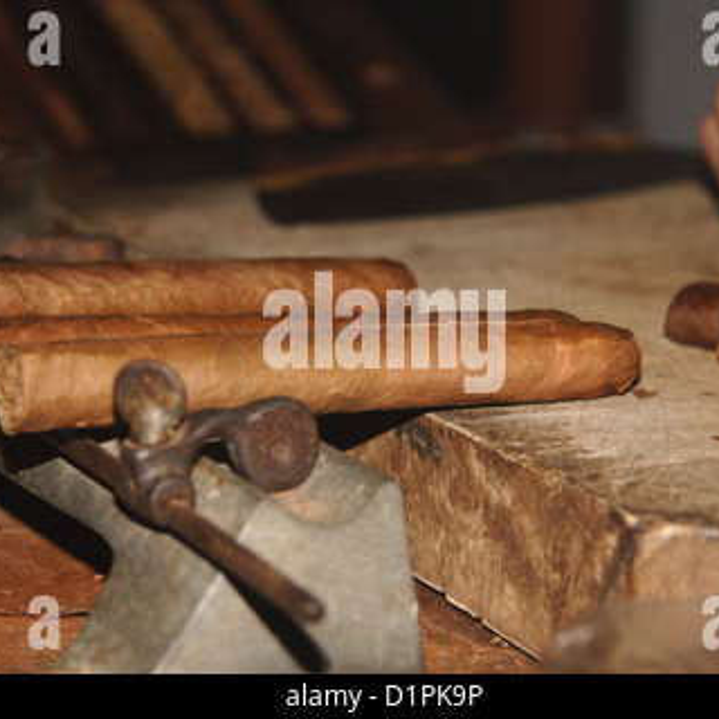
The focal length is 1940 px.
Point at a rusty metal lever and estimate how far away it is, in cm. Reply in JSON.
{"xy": [174, 457], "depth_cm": 44.9}
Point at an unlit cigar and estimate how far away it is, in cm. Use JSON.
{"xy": [324, 369], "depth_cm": 48.5}
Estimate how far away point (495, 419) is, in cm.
52.3
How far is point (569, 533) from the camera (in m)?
0.475
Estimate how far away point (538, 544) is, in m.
0.486
